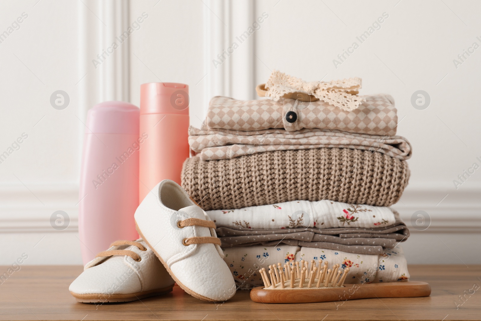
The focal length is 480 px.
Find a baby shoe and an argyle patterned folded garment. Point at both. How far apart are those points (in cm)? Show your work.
Baby shoe: pixel (185, 242), depth ≈ 39.8 cm
Argyle patterned folded garment: pixel (303, 116), depth ≈ 47.1 cm
Difference in the image plane ≈ 15.6 cm
Depth difference = 47.1 - 39.8 = 7.3 cm
Straight-line distance = √(difference in the image plane² + depth difference²) = √(15.6² + 7.3²) = 17.2 cm
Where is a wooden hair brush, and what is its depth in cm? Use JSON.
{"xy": [324, 286], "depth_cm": 41.7}
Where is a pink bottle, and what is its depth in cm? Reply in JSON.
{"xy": [108, 176], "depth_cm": 51.3}
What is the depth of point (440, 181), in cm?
67.4
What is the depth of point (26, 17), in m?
0.696
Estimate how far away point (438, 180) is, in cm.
67.5
